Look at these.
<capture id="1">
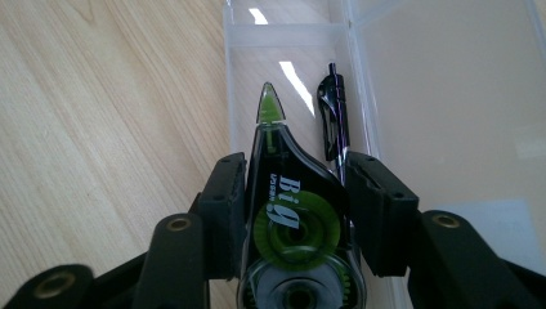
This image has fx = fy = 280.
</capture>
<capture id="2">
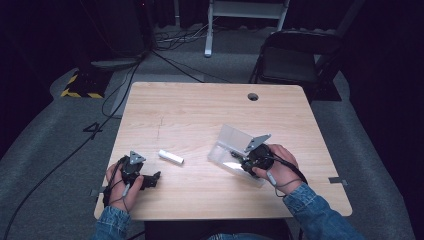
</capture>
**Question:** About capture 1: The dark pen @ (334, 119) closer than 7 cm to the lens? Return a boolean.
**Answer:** false

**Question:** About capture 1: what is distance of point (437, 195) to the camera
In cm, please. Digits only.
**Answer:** 16.5

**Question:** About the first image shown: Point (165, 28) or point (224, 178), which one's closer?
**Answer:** point (224, 178)

